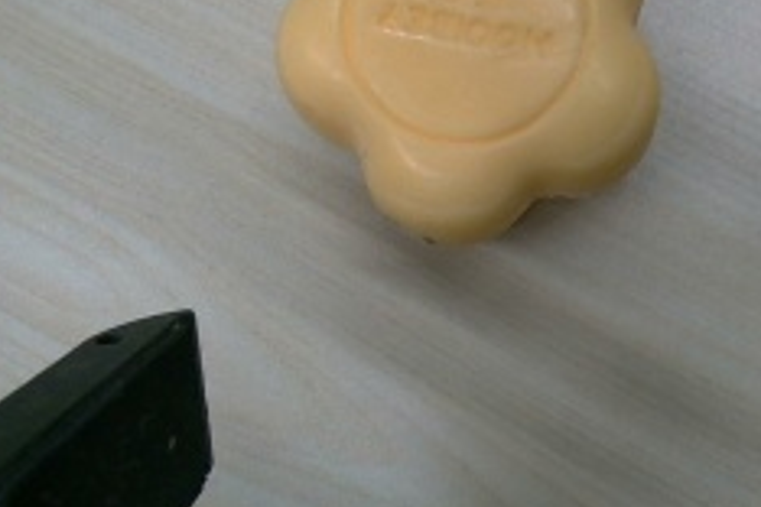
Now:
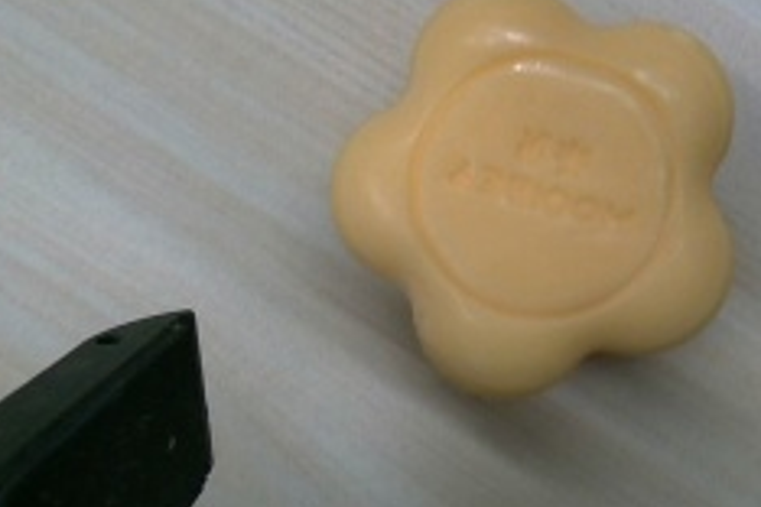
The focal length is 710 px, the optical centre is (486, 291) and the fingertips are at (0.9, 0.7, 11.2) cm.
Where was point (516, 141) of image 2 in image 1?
out of view
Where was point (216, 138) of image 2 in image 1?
[185, 50]
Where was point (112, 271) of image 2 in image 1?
[99, 184]
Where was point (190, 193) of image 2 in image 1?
[163, 103]
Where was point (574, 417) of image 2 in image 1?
[537, 285]
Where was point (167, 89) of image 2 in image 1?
[138, 10]
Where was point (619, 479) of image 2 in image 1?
[588, 343]
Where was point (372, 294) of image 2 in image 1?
[335, 180]
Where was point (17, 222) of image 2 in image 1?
[9, 146]
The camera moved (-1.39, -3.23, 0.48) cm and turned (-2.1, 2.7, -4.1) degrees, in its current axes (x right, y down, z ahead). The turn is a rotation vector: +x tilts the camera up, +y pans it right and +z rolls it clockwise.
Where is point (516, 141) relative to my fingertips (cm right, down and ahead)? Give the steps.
Same point in image 1: out of view, so can't triangulate
Depth ≈ 10.6 cm
Right of the camera = (x − centre x) × depth ÷ focal length = (516 − 486) × 10.6 ÷ 710 = 0.4 cm
Down from the camera = (y − centre y) × depth ÷ focal length = (141 − 291) × 10.6 ÷ 710 = -2.2 cm
From the fingertips = (right, down, depth) − fingertips = (0.4, -2.2, 10.6) − (0.9, 0.7, 11.2) = (-0.5, -2.9, -0.6) cm
Between the fingers? no
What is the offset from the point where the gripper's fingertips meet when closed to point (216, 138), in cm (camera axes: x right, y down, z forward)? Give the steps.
Same point in image 1: (185, 50)
Lens distortion: small
With the camera's turn undone = (185, 50) rotated by (2.1, -2.7, 4.1) degrees = (160, -8)
Parallax in y = -8 − 138 = -146 px
Pixels from centre = -8 − 291 = -299 px
Depth = (focal length × move down − pixels from centre × move ahead) ÷ parallax = (710 × (-3.23) − (-299) × 0.48) ÷ (-146) = (-2293.3 − (-143.52)) ÷ (-146) = -2149.78 ÷ (-146) = 14.7 cm
Right of the camera = (x − centre x) × depth ÷ focal length = (216 − 486) × 14.7 ÷ 710 = -5.6 cm
Down from the camera = (y − centre y) × depth ÷ focal length = (138 − 291) × 14.7 ÷ 710 = -3.2 cm
From the fingertips = (right, down, depth) − fingertips = (-5.6, -3.2, 14.7) − (0.9, 0.7, 11.2) = (-6.5, -3.9, 3.5) cm
Between the fingers? no
